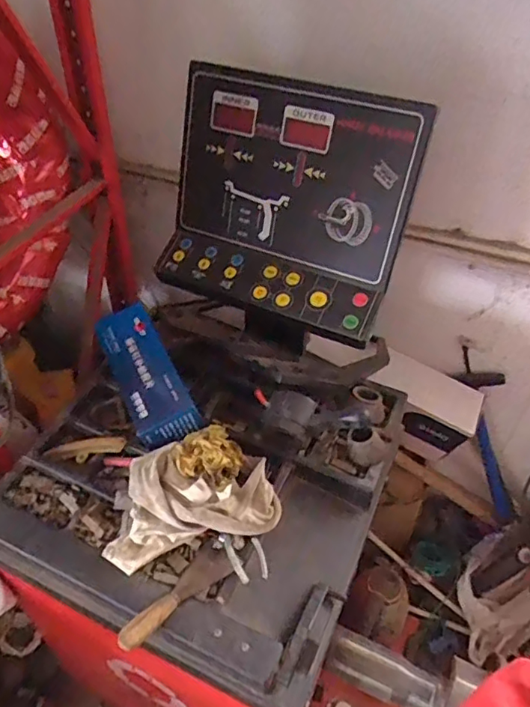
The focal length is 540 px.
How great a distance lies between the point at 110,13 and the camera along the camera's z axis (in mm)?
1044

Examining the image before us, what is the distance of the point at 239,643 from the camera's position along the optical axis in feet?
2.25

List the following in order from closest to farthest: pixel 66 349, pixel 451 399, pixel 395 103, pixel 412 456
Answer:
pixel 395 103, pixel 451 399, pixel 412 456, pixel 66 349

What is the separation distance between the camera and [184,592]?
722 mm

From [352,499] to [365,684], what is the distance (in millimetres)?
260

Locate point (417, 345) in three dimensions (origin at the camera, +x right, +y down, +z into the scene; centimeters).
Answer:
(32.5, -1.7, 115.6)

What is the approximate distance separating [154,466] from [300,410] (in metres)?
0.23

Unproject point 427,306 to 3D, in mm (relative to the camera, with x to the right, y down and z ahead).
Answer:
(329, -95, 1101)

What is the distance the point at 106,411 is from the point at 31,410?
32.9 cm

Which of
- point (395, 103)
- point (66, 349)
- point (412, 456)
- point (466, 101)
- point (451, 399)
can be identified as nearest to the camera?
point (395, 103)

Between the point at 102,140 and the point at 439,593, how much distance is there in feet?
4.18

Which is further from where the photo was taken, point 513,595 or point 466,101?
point 513,595

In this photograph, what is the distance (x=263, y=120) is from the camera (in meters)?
0.78

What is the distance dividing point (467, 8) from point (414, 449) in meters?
0.86

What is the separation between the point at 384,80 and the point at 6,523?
970 mm

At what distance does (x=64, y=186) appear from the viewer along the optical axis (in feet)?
3.38

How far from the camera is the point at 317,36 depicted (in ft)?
3.19

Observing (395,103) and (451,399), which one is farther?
(451,399)

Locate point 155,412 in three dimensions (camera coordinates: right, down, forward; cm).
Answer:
(-16.2, 8.7, 80.2)

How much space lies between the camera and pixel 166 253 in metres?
0.90

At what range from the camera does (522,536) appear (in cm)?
127.4

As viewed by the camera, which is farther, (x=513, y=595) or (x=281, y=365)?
(x=513, y=595)

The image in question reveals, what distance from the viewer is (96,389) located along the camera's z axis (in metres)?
0.91
